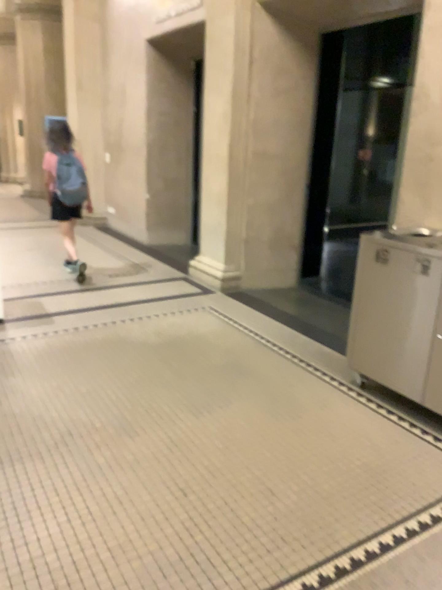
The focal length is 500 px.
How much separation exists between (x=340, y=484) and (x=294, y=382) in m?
1.00

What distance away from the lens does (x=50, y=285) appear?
4.86 m

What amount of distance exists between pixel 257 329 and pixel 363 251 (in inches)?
54.5

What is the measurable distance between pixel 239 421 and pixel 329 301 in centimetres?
249

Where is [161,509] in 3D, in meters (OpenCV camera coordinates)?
(-0.25, 0.93, 2.11)

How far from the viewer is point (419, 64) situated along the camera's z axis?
3.17 m

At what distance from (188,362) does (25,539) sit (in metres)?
1.74

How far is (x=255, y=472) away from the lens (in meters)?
2.37

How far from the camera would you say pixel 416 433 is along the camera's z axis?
275 cm

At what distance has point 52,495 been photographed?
7.07ft

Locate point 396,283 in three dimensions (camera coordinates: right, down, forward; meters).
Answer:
(1.00, -0.03, 2.84)

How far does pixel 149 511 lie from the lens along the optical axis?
2096 millimetres

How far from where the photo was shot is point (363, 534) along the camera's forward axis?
199 cm

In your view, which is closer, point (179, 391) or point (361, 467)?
point (361, 467)

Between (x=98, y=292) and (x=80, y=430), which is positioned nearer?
(x=80, y=430)

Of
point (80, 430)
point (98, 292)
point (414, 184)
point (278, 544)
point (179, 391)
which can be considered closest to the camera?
point (278, 544)

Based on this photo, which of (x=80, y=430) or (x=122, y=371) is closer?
(x=80, y=430)

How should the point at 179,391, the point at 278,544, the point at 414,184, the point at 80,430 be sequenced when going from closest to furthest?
the point at 278,544 → the point at 80,430 → the point at 179,391 → the point at 414,184

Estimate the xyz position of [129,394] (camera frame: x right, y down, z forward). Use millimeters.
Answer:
(-555, 642, 3033)

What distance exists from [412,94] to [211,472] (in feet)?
8.59

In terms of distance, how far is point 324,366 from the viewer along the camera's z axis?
11.5ft

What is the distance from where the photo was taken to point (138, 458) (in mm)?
2436

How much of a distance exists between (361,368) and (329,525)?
1.27 metres
